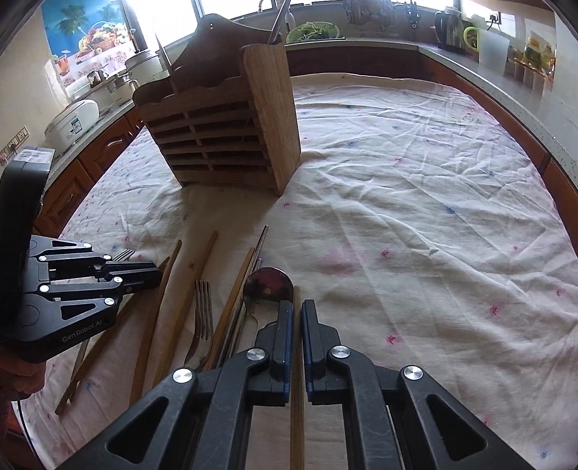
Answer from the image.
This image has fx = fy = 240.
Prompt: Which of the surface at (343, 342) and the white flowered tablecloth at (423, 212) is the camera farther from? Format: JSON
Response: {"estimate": "white flowered tablecloth at (423, 212)"}

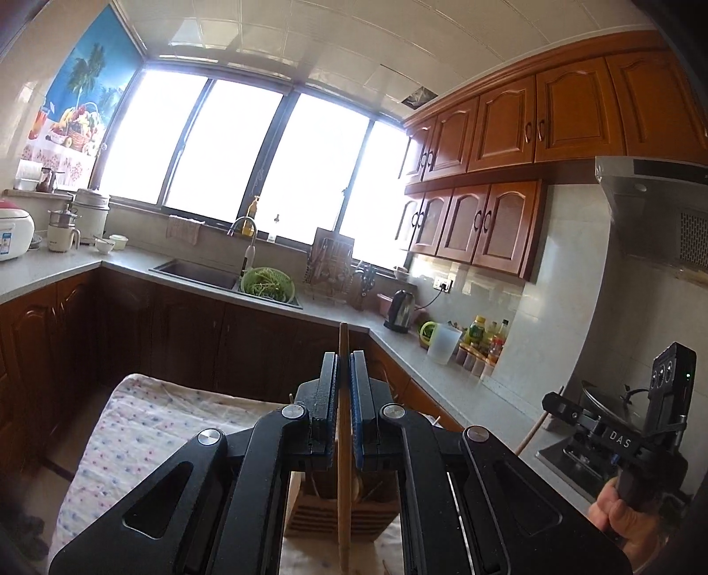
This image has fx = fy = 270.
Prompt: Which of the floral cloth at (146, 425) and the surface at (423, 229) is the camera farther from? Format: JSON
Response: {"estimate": "surface at (423, 229)"}

